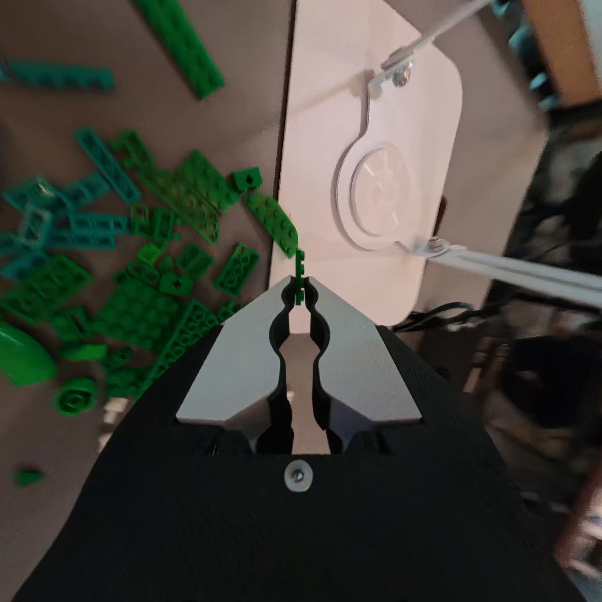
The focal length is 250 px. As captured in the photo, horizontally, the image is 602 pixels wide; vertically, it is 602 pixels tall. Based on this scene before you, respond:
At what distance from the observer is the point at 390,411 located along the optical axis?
0.066 meters

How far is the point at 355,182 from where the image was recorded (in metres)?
0.180

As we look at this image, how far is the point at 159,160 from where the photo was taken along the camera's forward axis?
0.423 feet

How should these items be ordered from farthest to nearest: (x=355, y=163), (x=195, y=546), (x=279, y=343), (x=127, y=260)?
(x=355, y=163) > (x=127, y=260) > (x=279, y=343) > (x=195, y=546)

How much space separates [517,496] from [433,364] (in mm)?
309

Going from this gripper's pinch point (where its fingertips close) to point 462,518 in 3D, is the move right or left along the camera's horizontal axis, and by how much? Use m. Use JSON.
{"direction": "right", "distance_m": 0.029}

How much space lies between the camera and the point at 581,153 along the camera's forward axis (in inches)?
82.63

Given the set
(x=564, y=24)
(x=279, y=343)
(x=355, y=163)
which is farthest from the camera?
(x=564, y=24)

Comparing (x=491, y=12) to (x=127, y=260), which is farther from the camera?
(x=491, y=12)

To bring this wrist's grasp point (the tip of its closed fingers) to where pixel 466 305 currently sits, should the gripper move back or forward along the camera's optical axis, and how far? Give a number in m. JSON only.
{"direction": "forward", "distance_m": 0.116}

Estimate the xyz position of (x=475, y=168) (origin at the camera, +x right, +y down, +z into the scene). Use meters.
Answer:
(0.182, -0.139, 0.264)

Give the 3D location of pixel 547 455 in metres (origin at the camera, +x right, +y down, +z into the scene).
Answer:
(1.821, 1.142, 1.867)

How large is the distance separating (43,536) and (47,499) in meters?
0.025

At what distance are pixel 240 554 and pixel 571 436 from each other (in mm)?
1638

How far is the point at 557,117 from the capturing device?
1.039 ft

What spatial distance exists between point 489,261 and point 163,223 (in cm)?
22.2

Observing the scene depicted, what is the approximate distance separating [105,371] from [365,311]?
19.3 centimetres

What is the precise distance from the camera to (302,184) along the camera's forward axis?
16.8cm

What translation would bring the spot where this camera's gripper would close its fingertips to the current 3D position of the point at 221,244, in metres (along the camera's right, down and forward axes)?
(-0.048, -0.021, 0.002)

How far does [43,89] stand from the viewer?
0.104 metres

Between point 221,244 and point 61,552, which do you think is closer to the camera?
point 61,552

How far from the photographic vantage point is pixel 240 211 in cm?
15.5

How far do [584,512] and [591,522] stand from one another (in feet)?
1.248

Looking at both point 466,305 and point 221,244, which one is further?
point 466,305

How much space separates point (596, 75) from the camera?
0.252 meters

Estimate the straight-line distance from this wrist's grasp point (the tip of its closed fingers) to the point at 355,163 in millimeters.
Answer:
96

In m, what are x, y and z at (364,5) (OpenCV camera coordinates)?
(0.040, -0.185, 0.158)
